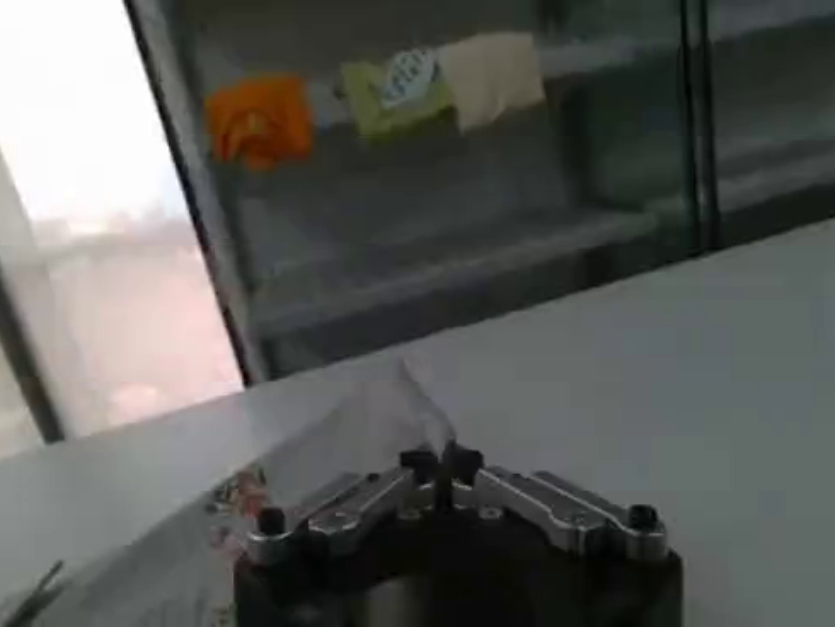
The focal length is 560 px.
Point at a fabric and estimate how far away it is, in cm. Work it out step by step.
Position in the image: (489, 63)
Edges: (480, 35), (506, 111)
Span in pixels = √((506 − 480)² + (111 − 35)²) = 80 px
True span ≈ 15.0 cm
Distance from the camera = focal length × true span / span in pixels = 560 × 15.0 / 80 = 105.0 cm
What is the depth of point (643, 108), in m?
1.332
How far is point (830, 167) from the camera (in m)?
1.305
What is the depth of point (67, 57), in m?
1.420
